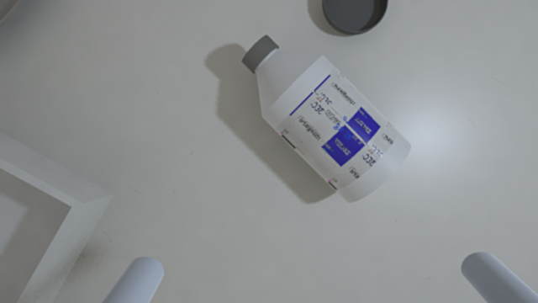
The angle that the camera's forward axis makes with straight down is 3°.
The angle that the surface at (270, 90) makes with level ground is 54°.
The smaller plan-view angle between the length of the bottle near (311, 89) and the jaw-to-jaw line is 46°.
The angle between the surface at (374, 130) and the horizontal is 24°.
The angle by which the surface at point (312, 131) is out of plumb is 57°.
